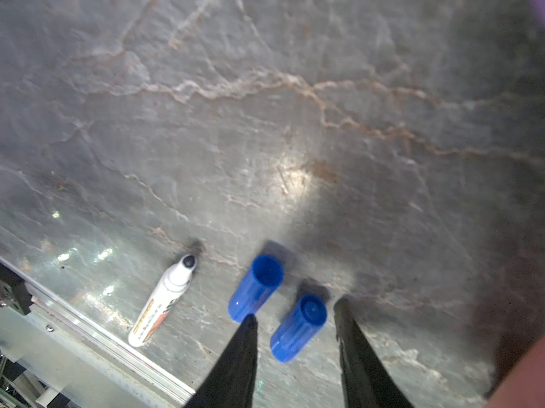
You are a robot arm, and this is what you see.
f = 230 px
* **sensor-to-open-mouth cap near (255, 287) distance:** 3.7 inches.
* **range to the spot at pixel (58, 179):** 5.4 inches.
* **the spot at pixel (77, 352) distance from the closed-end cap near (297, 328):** 14.3 inches.
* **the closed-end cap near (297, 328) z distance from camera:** 3.7 inches.
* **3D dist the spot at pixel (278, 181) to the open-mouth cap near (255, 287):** 1.7 inches.
